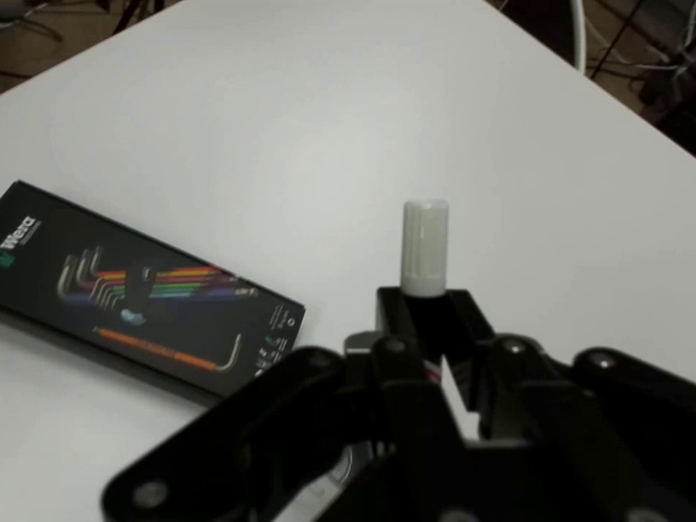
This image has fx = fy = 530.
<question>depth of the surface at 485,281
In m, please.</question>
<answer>0.555 meters</answer>
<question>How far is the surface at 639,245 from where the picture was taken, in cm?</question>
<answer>66.5 centimeters</answer>
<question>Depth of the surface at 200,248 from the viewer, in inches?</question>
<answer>18.2 inches</answer>
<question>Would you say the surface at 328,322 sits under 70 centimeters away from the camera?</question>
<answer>yep</answer>
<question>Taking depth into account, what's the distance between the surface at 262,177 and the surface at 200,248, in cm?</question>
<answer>10.1 centimeters</answer>
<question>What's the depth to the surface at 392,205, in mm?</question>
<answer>560 millimeters</answer>
